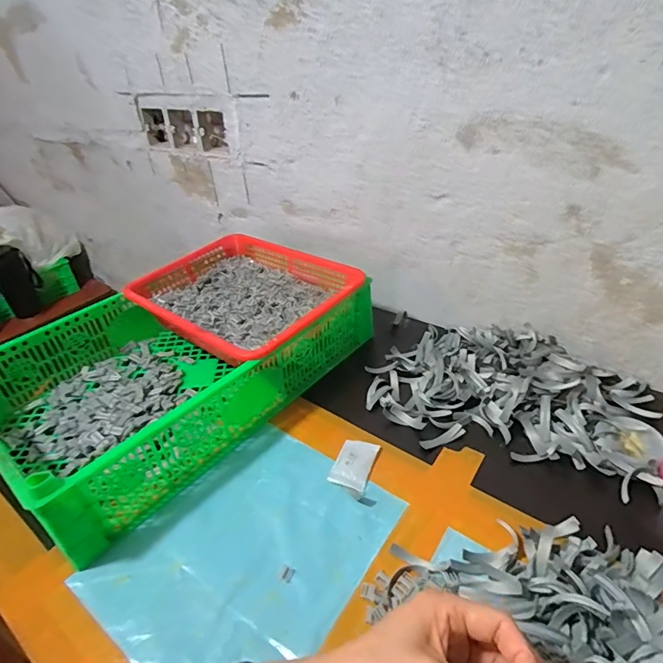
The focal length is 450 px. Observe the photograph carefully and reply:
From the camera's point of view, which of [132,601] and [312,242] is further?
[312,242]

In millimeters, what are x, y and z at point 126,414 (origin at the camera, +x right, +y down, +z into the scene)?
(-245, 99, 535)

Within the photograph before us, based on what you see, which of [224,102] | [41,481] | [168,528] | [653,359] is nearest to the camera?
[41,481]

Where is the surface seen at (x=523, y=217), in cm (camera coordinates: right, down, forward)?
(23.6, -13.9, 54.8)

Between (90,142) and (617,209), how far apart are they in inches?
45.18

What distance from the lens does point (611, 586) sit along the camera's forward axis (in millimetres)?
350

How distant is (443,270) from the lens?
66.1cm

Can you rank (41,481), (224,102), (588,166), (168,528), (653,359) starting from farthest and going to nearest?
(224,102) > (653,359) > (588,166) > (168,528) > (41,481)

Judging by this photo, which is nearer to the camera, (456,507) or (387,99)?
(456,507)

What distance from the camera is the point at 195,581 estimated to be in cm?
40.0

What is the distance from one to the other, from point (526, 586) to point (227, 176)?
78.1cm

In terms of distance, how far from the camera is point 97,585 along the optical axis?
1.311ft

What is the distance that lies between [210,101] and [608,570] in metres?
0.837

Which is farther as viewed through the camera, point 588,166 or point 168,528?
point 588,166

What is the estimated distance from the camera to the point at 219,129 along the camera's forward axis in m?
0.859

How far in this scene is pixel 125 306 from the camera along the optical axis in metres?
0.653

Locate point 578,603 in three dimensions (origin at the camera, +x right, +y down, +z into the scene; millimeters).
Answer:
(184, 203, 334)

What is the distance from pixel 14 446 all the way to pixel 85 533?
193 mm

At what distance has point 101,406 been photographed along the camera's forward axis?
559 millimetres

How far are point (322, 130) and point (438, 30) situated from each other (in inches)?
8.40

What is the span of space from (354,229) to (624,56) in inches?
15.50

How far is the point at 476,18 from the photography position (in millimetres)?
486

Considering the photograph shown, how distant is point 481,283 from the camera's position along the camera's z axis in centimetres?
64.0
